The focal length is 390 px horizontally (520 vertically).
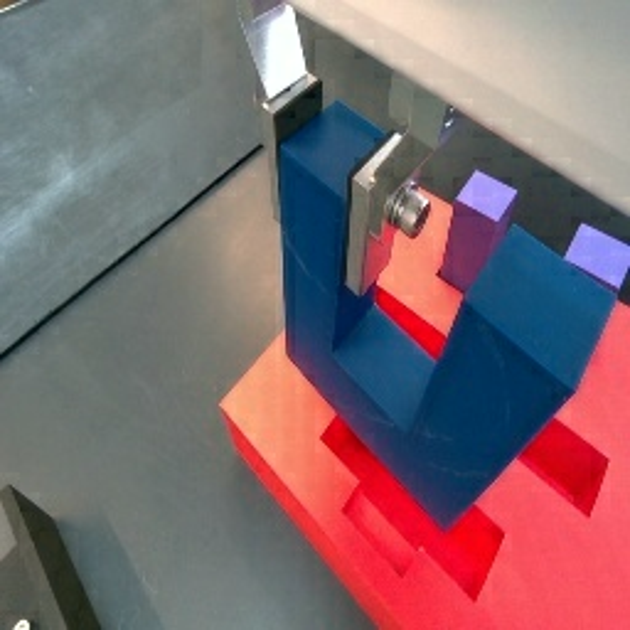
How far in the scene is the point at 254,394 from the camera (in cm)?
25.7

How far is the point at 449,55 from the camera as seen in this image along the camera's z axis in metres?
0.070

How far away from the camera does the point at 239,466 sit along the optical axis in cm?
29.0

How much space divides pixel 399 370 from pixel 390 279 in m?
0.135

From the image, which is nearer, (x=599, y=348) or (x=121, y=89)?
(x=599, y=348)

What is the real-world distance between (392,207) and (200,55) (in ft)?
1.434

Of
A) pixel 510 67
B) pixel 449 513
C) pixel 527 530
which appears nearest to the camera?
pixel 510 67

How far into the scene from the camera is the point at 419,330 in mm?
286

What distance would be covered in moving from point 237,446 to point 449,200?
29.6 cm

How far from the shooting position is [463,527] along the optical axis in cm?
23.1

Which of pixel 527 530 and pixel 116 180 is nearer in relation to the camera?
pixel 527 530

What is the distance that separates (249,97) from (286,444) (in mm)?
373

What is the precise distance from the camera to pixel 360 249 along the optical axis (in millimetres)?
125

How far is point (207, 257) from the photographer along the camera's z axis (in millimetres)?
403

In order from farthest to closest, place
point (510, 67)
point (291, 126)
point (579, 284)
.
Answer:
point (291, 126) → point (579, 284) → point (510, 67)

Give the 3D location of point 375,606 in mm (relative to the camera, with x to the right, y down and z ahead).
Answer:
(37, 121, 211)

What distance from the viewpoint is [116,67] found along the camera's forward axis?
0.418 m

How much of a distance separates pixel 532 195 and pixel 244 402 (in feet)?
0.997

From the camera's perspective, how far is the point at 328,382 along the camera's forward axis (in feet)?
0.622

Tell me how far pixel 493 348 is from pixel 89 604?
0.278m

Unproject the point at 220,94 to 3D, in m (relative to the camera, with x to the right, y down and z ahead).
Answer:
(-0.108, -0.203, 0.470)

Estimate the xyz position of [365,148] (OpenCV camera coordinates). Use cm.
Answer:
(2.0, -4.2, 13.1)
